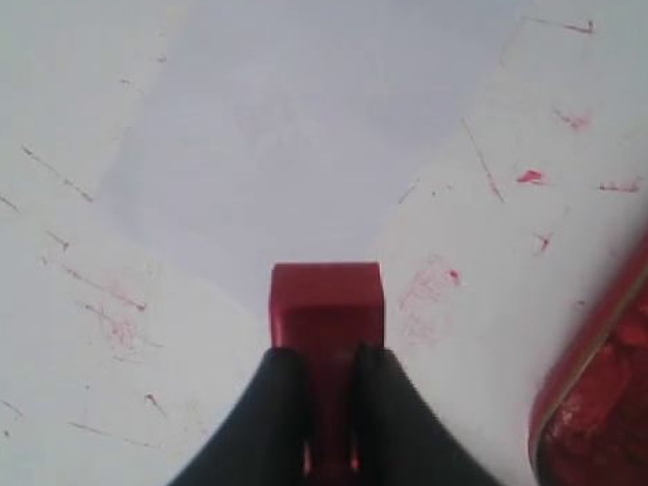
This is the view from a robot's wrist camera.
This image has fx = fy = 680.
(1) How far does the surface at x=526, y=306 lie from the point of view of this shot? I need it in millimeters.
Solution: 245 millimeters
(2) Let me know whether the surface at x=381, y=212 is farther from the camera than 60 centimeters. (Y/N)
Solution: N
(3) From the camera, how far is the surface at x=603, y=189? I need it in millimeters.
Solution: 234 millimeters
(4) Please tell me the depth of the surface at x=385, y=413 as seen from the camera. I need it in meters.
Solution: 0.093 meters
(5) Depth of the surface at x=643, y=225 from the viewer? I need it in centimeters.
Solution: 23.3 centimeters
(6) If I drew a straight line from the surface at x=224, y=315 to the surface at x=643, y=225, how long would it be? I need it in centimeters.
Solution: 15.5 centimeters
